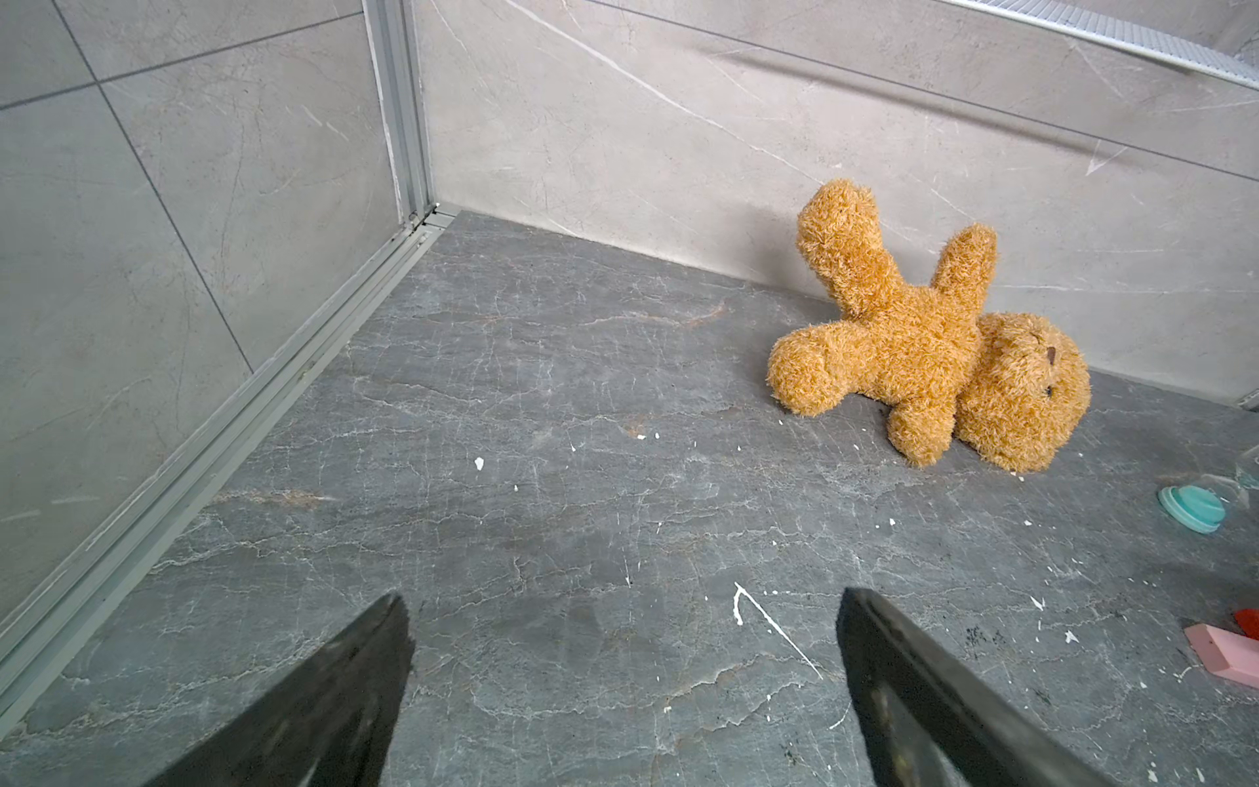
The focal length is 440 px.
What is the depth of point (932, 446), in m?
0.381
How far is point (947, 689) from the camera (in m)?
0.067
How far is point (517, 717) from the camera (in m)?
0.230
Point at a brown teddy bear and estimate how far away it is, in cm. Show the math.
Position in the image: (1025, 397)
Edge pixels: (1005, 468), (1045, 319)
Size in pixels = √((1045 − 1005)² + (468 − 319)²) = 154 px
Actual size ≈ 12.9 cm
Distance from the camera = focal length × actual size / size in pixels = 440 × 12.9 / 154 = 36.9 cm
